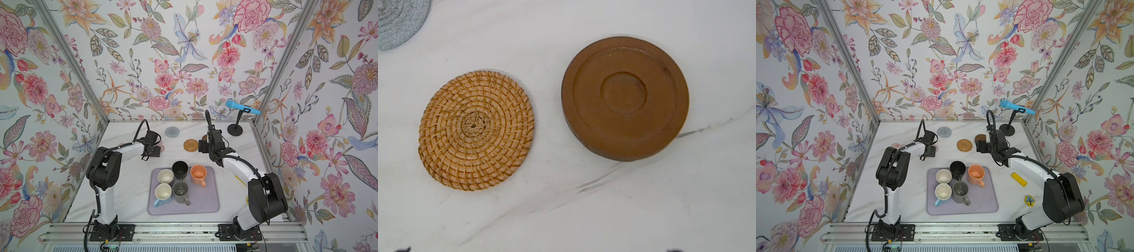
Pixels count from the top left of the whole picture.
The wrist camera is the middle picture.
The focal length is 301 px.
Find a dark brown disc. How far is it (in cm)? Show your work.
Location: (624, 99)
Endpoints: (579, 53), (669, 143)
Size in pixels = √((669 - 579)² + (143 - 53)²) = 127 px
True size ≈ 10.8 cm
Depth = focal length × true size / size in pixels = 301 × 10.8 / 127 = 25.6 cm
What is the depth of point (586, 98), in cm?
27.0
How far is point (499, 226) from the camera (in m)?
0.240
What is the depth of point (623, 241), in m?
0.226
